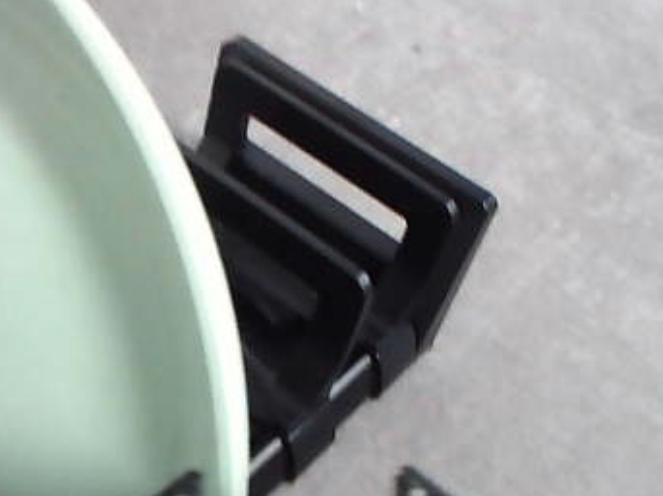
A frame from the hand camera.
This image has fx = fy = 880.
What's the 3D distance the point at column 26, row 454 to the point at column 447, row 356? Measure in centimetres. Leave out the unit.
21.2
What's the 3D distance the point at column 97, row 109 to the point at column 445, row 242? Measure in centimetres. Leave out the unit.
18.0
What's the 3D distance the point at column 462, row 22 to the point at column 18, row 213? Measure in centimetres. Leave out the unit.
42.5
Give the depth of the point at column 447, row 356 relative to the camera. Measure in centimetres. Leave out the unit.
35.3
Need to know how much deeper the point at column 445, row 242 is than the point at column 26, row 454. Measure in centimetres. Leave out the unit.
13.7
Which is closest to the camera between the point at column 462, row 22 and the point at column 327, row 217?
point at column 327, row 217
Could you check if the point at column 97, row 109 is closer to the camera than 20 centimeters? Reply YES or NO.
YES
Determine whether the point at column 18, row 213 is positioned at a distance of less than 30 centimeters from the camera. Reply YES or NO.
YES
